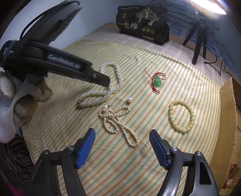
The distance between the lens and pixel <175, 132> is 13.1 centimetres.
The distance from pixel <188, 75> to pixel <129, 136> is 19.9 centimetres.
The distance from pixel <115, 71> to pixel <115, 109> is 9.9 centimetres.
The distance between the camera and pixel <162, 89> comes out to 17.2 centimetres.
Pixel <115, 109> lies at roughly 16.7 centimetres from the camera.
Measured in 3D, the distance from pixel <175, 132> to pixel <45, 120> is 29.6 centimetres.
